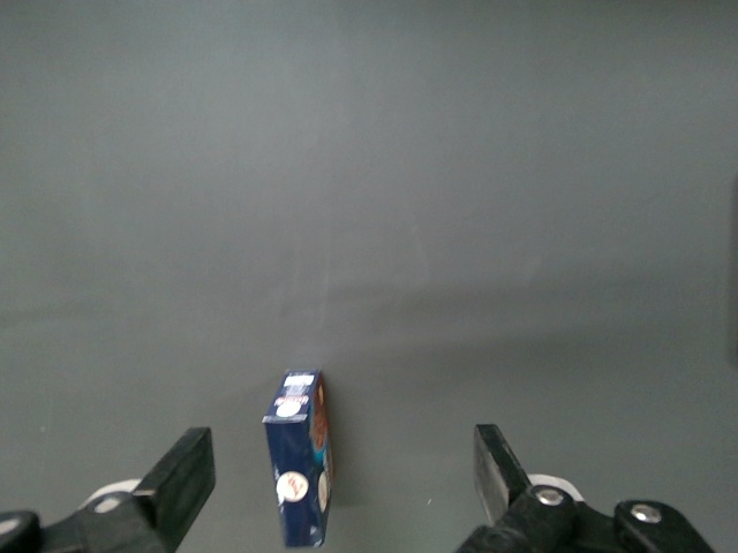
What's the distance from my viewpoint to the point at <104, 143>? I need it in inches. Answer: 20.2 inches.
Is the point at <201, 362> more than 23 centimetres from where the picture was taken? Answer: Yes.
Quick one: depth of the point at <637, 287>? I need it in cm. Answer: 53.3 centimetres.
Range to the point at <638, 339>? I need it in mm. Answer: 546 millimetres.
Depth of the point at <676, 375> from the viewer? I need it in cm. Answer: 55.4 centimetres.
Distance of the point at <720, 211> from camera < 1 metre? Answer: Yes.
